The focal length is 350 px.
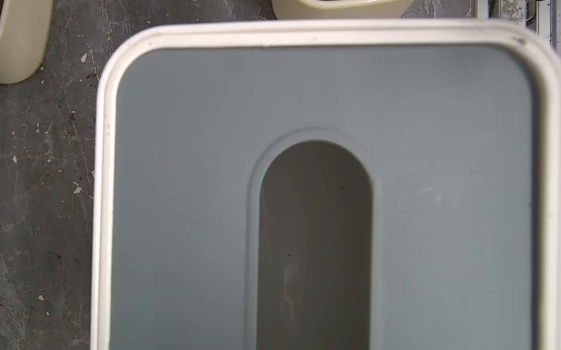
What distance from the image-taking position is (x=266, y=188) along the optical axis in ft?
0.327

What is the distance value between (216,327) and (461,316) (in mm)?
65

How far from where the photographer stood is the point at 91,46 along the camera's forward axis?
31.9 centimetres

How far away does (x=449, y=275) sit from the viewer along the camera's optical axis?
103 millimetres

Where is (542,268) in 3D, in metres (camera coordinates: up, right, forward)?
(-0.023, 0.065, 0.106)

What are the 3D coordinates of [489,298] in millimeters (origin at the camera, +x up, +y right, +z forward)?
(-31, 52, 104)

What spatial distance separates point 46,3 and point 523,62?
1.214 feet

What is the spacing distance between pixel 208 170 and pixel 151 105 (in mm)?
24

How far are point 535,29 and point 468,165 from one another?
327 millimetres

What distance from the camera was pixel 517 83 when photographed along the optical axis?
0.357 ft

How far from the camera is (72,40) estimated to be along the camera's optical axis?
317 millimetres

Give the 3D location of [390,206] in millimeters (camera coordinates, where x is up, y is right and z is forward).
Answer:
(-8, 28, 102)

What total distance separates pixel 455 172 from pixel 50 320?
14.35 inches

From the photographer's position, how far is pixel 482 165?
106mm

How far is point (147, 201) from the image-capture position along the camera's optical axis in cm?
9.2

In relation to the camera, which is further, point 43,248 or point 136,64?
point 43,248

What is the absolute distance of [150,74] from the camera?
0.094 m

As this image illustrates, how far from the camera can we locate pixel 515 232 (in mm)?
106

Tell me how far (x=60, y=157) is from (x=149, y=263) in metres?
0.288

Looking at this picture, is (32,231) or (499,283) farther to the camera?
(32,231)
